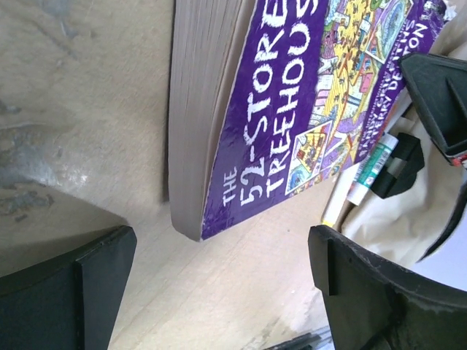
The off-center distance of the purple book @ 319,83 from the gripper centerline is 4.7 cm to the right.
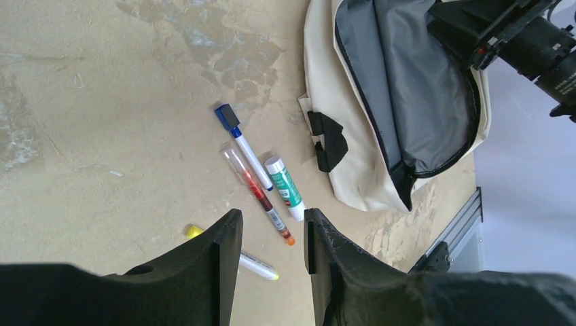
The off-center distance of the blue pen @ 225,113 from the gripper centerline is 5.6 cm to the left.
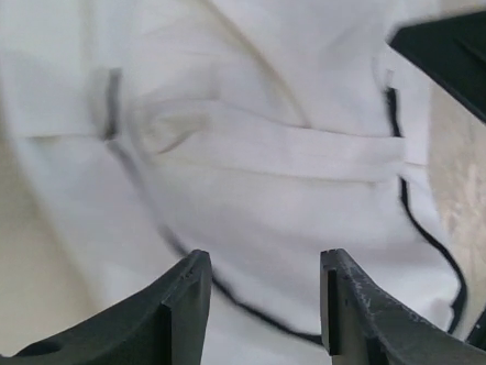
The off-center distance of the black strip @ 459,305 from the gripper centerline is 14.3 cm to the right.
